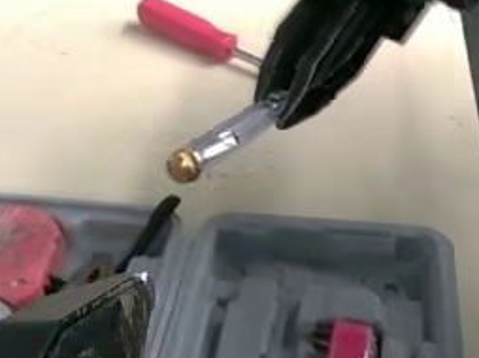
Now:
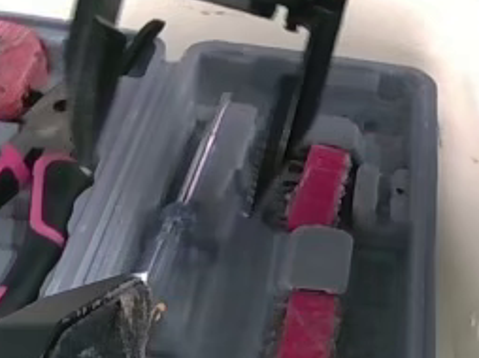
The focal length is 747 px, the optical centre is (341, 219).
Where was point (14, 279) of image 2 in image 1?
out of view
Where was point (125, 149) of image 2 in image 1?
[148, 339]
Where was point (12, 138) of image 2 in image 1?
hidden
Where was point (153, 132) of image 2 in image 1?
[176, 318]
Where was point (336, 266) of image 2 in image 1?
out of view
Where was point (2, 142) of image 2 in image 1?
hidden
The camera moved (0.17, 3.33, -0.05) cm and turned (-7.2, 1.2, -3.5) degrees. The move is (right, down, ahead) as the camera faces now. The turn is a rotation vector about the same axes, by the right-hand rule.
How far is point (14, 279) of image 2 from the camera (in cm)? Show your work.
Same point in image 1: out of view, so can't triangulate
Depth by eye ≈ 24.4 cm
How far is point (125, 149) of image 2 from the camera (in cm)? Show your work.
Same point in image 1: (148, 339)
Lens distortion: small
With the camera's turn undone = (148, 339) rotated by (7.2, -1.2, 3.5) degrees = (129, 232)
Shift in y = 232 - 149 = 83 px
Pixels from centre = 232 - 219 = 13 px
Depth = (focal length · move down - pixels from centre · move ahead) / shift = (747 · 3.33 - 13 · (-0.05)) / 83 = (2487.51 - (-0.65)) / 83 = 2488.16 / 83 = 30.0 cm
